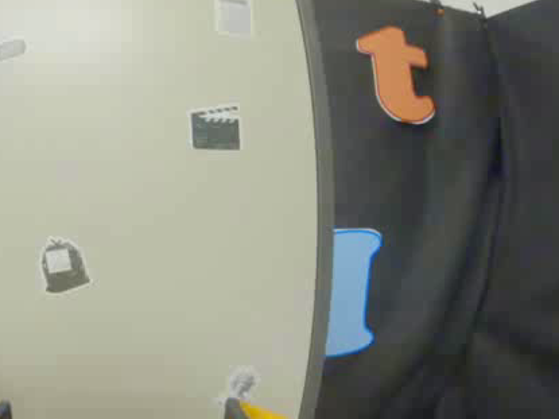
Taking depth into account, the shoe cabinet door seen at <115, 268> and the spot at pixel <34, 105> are 16.6 centimeters apart.
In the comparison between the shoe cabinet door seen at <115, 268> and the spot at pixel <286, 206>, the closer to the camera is the shoe cabinet door seen at <115, 268>.
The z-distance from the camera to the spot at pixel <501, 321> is 87.4 centimeters.
